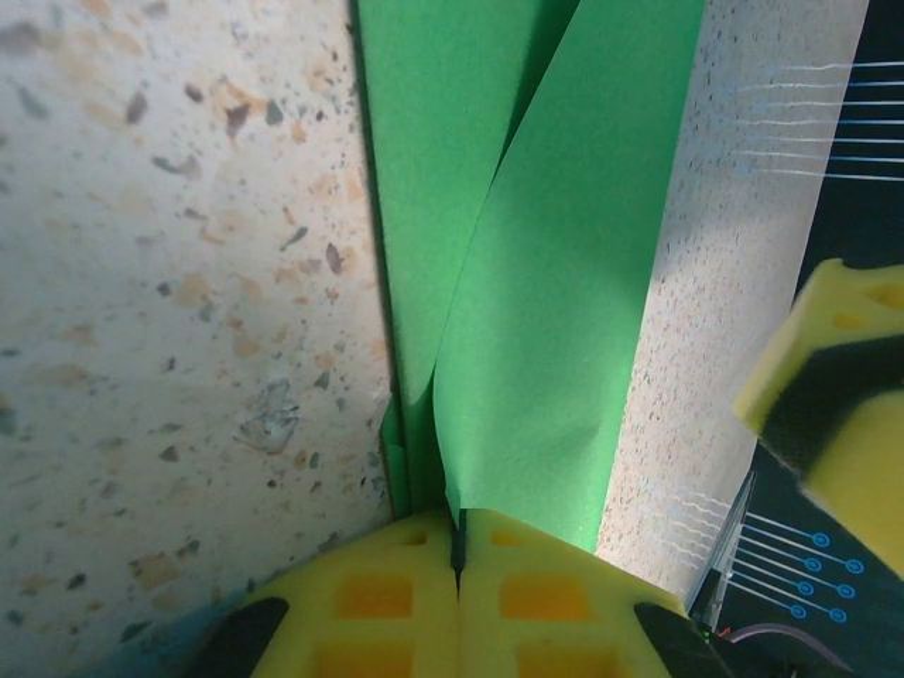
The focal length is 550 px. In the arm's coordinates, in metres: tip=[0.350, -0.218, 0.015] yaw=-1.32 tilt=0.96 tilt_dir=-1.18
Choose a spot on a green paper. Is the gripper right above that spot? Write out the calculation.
Green paper: pixel (538, 349)
Where the gripper would land: (431, 526)
Offset right in the image ≈ 0.027 m
Offset up in the image ≈ 0.025 m
Image right, in the arm's axes = (cos(yaw), sin(yaw)) = (cos(-1.32), sin(-1.32)) = (0.248, -0.969)
Image up, in the arm's axes = (-sin(yaw), cos(yaw)) = (0.969, 0.248)
Move = offset right × image right + offset up × image up = 0.027 × (0.248, -0.969) + 0.025 × (0.969, 0.248) = (0.031, -0.020) m
New position = tip + move = (0.350, -0.218) + (0.031, -0.020) = (0.381, -0.238) m
Length of the move = √(0.031² + (-0.020)²) = 0.037 m
Lined up (within 0.02 m)? 0.037 ≥ 0.02, so no
